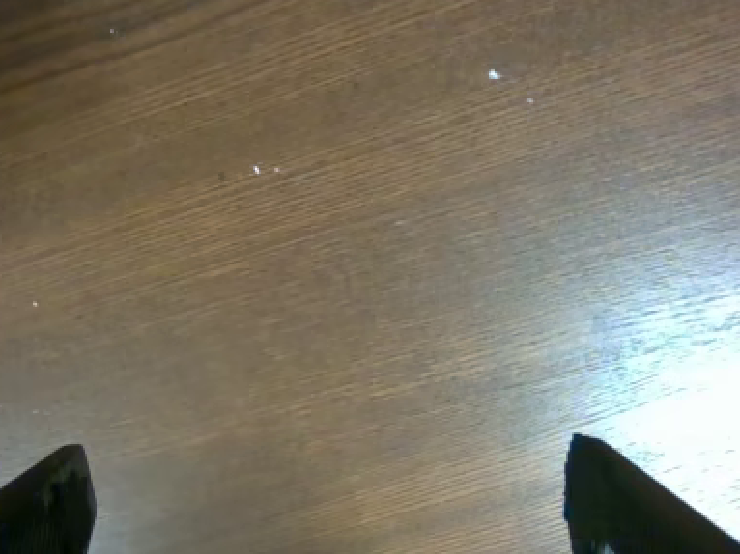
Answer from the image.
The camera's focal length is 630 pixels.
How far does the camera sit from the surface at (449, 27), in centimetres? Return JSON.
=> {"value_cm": 26.4}
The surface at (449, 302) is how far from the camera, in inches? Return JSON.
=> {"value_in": 11.3}
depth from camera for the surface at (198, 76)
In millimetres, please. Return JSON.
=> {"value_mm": 264}
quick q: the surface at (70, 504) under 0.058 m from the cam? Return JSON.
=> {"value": false}
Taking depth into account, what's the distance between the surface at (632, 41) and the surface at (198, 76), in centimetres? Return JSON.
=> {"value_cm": 18.4}
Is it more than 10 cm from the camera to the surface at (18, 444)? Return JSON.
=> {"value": true}
